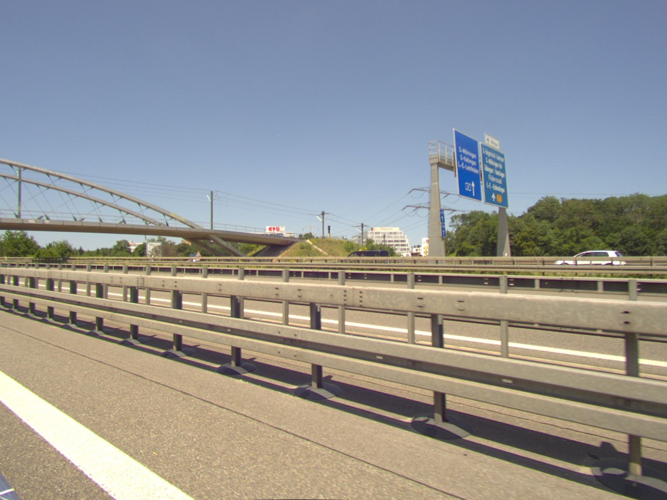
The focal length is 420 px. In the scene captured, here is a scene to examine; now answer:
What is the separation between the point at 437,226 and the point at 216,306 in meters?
19.8

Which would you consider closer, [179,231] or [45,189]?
[45,189]

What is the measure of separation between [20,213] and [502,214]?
55948 mm

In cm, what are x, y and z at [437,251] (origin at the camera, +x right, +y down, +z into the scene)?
(694, 13, 2854)

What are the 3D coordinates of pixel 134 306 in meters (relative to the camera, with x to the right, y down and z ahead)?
(-5.96, 1.65, 11.99)

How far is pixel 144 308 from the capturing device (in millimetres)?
11570

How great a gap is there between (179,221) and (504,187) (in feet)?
159

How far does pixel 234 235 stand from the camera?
238 feet

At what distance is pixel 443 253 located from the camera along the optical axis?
28.3 m

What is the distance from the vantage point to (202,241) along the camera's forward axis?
7713 cm

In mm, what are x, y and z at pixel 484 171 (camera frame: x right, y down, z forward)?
(11871, -6026, 33880)

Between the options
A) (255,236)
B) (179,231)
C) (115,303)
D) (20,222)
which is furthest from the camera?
(255,236)

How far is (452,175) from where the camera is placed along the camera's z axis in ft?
99.9

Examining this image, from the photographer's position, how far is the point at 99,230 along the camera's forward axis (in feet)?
187

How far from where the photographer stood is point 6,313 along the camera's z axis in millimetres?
10329

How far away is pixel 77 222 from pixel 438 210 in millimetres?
50060

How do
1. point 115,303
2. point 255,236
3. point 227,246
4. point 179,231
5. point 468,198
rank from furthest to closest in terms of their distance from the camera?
point 255,236 > point 227,246 > point 179,231 > point 468,198 > point 115,303

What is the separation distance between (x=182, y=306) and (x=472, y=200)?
24.7 meters

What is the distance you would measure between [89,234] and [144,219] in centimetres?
940

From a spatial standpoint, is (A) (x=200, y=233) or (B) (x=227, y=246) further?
(B) (x=227, y=246)

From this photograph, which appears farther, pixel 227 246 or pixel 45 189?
pixel 227 246

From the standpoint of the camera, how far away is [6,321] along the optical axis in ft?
30.2

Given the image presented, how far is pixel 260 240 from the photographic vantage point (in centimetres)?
7797
